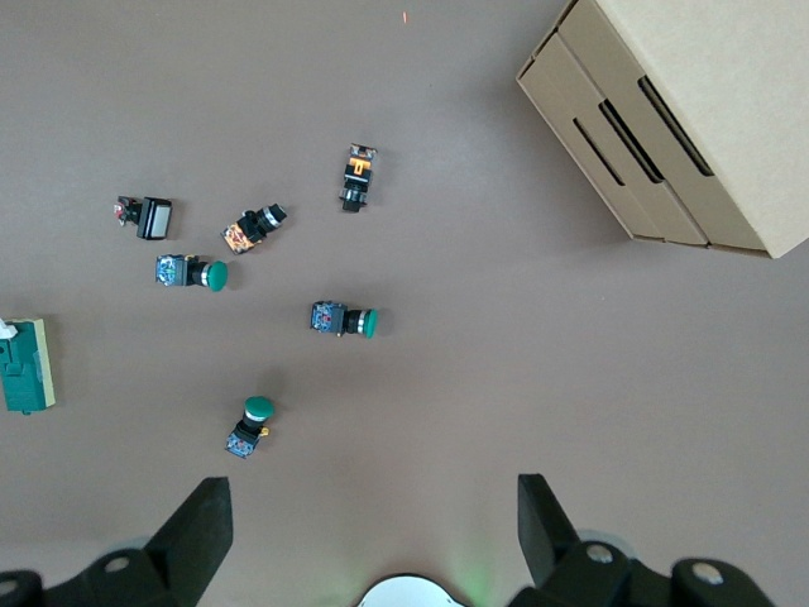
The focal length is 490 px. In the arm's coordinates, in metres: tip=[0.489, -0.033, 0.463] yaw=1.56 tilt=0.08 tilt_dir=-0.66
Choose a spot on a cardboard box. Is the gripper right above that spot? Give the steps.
Cardboard box: at (673, 100)
Going straight down, the gripper lands at: (413, 286)
Error right in the picture ~ 0.189 m
Error up in the picture ~ 0.166 m
Picture right, in the arm's axes = (cos(yaw), sin(yaw)) = (cos(1.56), sin(1.56)) = (0.011, 1.000)
Picture up, in the arm's axes = (-sin(yaw), cos(yaw)) = (-1.000, 0.011)
Move = error right * picture right + error up * picture up = 0.189 * (0.011, 1.000) + 0.166 * (-1.000, 0.011) = (-0.164, 0.191) m
Target = tip + move = (0.489, -0.033) + (-0.164, 0.191) = (0.325, 0.158) m
Distance to move = sqrt((-0.164)**2 + 0.191**2) = 0.252 m
Lined up (within 0.02 m)? 0.252 >= 0.02, so no
